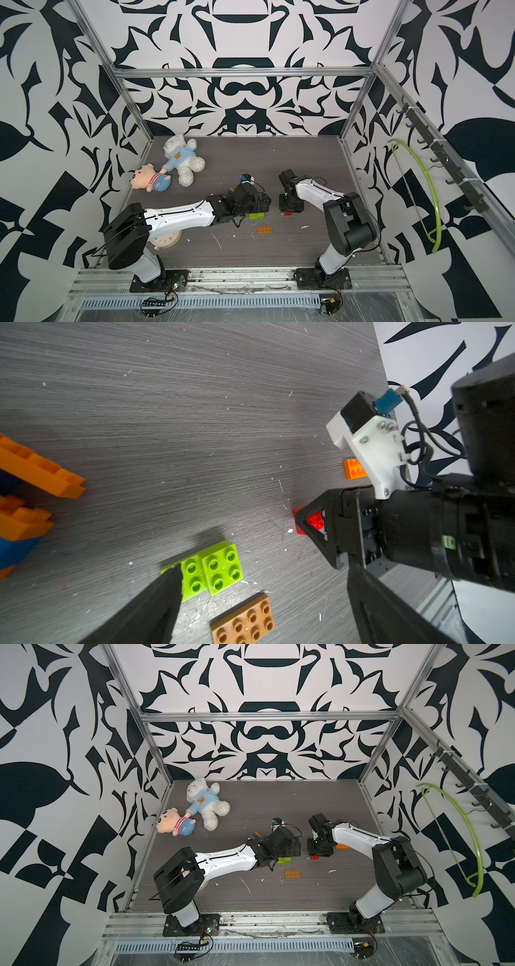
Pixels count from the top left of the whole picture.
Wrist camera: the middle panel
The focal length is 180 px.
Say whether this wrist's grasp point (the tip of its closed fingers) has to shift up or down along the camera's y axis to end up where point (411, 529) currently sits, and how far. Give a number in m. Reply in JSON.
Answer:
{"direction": "up", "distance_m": 0.018}

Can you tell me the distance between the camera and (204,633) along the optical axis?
0.563 feet

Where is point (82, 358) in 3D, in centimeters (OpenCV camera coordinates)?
(-15.8, -9.8, 15.8)

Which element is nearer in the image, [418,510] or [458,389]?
[458,389]

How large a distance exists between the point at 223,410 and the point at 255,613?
8.40 inches

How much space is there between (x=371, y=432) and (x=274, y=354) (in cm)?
19.5

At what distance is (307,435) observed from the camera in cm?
28.1

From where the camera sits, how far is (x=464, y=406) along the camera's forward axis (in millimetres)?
84

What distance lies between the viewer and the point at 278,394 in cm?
26.6

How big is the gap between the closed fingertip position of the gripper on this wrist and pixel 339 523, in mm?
82

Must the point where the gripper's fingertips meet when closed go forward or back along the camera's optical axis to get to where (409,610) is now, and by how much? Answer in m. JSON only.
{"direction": "back", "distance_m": 0.032}

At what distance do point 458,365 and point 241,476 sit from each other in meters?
0.55

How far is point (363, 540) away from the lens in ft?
0.43

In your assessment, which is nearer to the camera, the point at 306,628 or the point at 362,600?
the point at 362,600

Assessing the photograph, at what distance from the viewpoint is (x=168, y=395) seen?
7.46 inches

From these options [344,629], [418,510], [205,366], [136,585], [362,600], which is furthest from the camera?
[344,629]

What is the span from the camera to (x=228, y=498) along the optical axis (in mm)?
203

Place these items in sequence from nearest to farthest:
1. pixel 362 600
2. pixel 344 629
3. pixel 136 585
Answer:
pixel 362 600 < pixel 136 585 < pixel 344 629

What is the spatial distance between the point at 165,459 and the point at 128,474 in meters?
0.03

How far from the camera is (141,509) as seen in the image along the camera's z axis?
0.532 feet

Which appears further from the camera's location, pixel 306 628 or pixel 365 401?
pixel 306 628

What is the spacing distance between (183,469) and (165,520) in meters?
0.05

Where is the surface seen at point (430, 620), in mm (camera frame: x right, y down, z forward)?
(353, 279, 374)

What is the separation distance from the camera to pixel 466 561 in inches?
4.01

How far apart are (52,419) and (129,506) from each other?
3.35 inches

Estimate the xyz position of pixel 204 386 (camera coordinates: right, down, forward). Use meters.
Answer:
(-0.065, -0.100, 0.211)

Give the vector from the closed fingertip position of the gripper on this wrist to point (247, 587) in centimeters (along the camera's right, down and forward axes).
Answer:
(-1.5, 6.3, 10.3)
